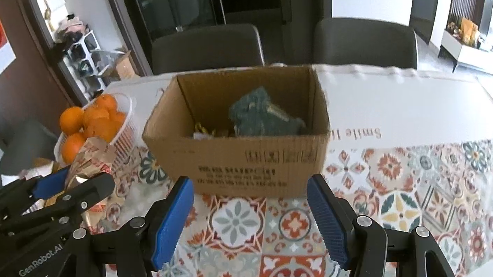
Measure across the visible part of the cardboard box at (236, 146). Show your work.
Real size ≈ 19.9 cm
Endpoints: (235, 70), (237, 195)
Apparent size = √((237 − 235)² + (195 − 70)²) = 125 px
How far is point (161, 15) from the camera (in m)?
1.409
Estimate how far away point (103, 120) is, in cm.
36.7
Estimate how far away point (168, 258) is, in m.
0.073
